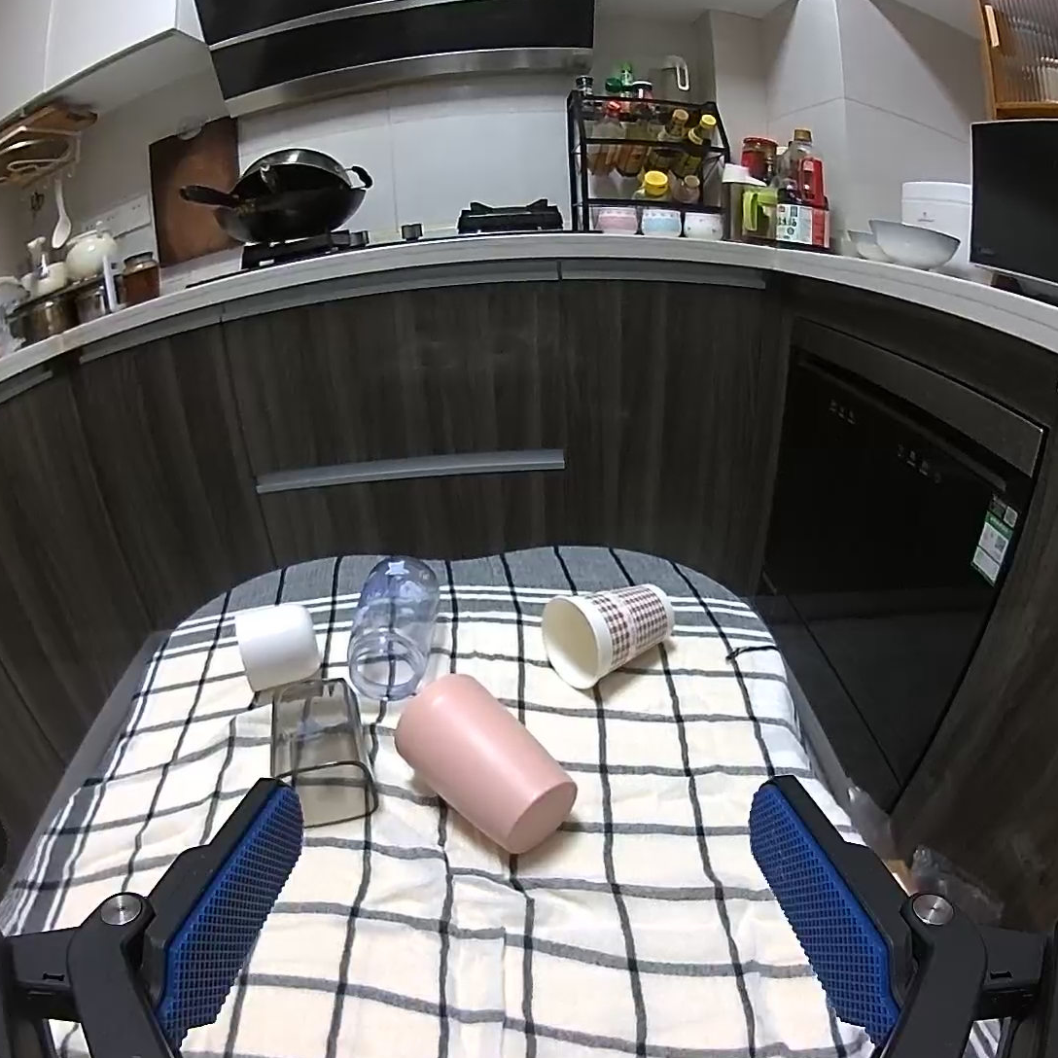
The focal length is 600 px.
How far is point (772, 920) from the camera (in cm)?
29.8
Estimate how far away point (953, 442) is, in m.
0.52
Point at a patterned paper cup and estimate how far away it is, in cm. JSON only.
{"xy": [594, 632], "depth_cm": 43.8}
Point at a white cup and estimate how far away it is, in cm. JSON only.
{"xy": [275, 637], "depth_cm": 45.9}
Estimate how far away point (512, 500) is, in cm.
111.3
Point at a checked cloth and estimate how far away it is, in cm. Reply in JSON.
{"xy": [600, 1019], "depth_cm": 26.1}
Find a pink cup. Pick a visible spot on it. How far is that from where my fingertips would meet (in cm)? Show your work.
Where the fingertips would meet: at (530, 782), depth ~ 12.9 cm
Pink cup: at (459, 738), depth ~ 35.7 cm
Ahead = object depth - fingertip depth = 35.7 - 12.9 = 22.8 cm
Right of the fingertips ~ -4.1 cm
Down from the fingertips ~ 3.7 cm
Distance = sqrt(ahead**2 + right**2 + down**2) = sqrt(22.8**2 + (-4.1)**2 + 3.7**2) = 23.5 cm
